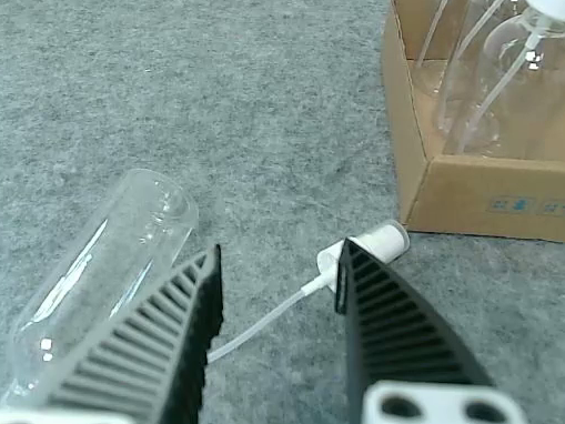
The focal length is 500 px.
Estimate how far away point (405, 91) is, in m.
0.27
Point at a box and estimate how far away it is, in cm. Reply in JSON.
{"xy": [501, 201], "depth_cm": 23.4}
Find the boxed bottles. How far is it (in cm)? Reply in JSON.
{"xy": [512, 63], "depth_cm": 21.7}
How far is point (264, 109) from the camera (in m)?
0.33
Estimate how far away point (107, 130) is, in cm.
31.8
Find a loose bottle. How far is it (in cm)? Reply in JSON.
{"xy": [107, 264], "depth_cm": 22.7}
